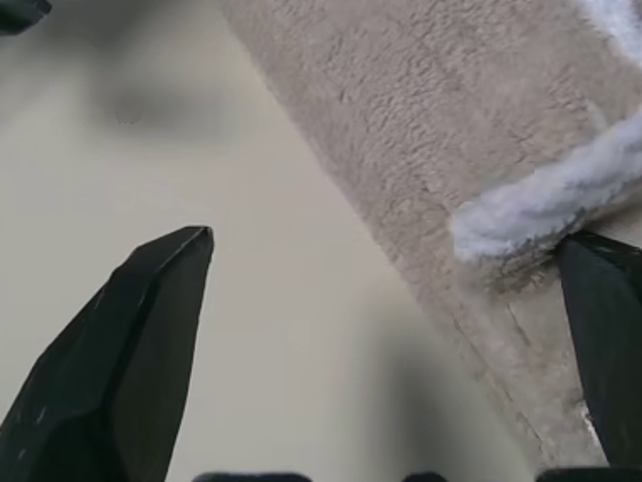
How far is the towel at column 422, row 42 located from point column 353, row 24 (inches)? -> About 1 in
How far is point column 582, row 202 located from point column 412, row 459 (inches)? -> About 3 in
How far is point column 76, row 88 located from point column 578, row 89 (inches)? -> About 8 in
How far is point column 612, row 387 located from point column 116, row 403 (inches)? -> About 3 in
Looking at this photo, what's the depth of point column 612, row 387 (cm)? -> About 10 cm
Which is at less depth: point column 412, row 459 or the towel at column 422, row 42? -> Point column 412, row 459
